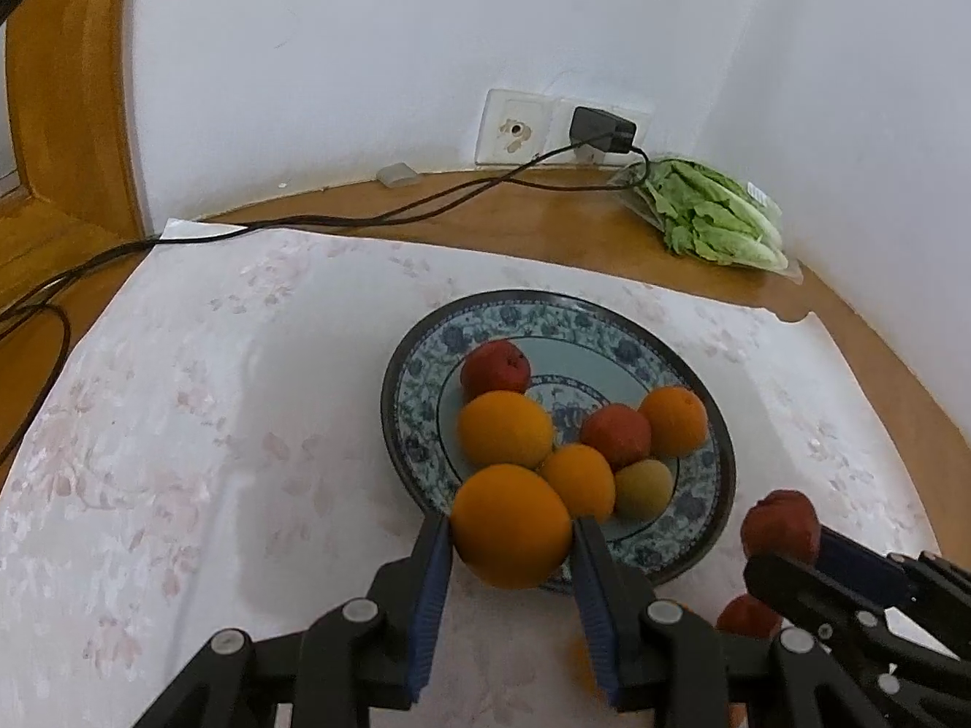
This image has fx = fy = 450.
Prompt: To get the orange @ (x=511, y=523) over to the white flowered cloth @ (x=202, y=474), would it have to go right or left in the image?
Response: left

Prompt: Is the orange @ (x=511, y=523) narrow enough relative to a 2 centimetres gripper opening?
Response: no

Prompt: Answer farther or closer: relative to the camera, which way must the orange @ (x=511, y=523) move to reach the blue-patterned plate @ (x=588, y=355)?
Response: farther

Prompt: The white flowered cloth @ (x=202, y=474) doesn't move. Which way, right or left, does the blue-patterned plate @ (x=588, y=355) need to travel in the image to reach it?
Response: left

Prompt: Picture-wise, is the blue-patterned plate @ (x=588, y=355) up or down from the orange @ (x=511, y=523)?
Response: up

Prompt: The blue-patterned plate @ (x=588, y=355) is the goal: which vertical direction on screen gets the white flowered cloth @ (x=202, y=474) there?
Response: up

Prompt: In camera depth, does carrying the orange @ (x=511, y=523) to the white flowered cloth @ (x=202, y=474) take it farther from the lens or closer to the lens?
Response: farther

